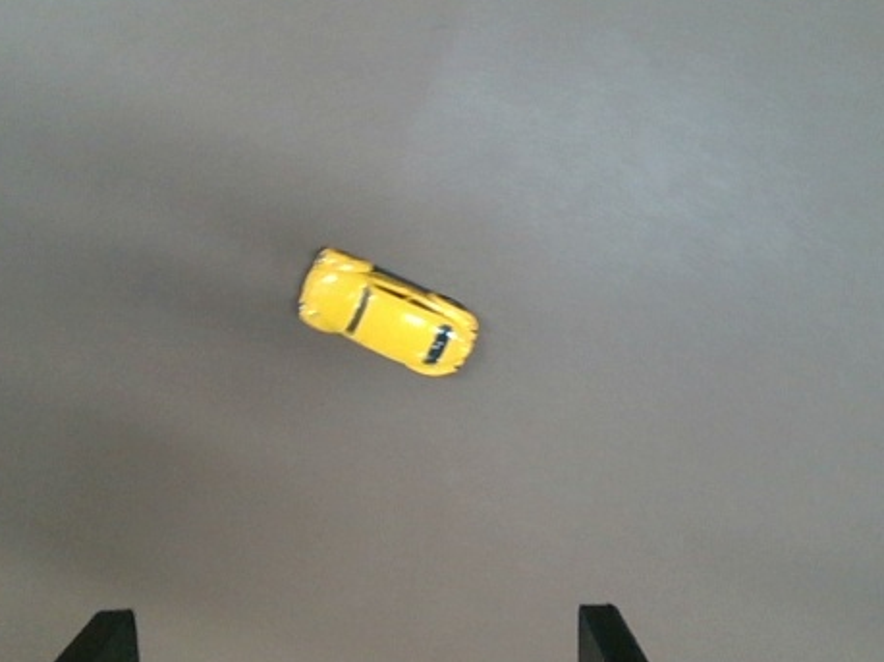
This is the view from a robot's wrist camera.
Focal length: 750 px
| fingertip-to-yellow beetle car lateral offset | Left: 0.8 inches. |
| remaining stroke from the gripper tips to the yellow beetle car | 10.4 inches. |
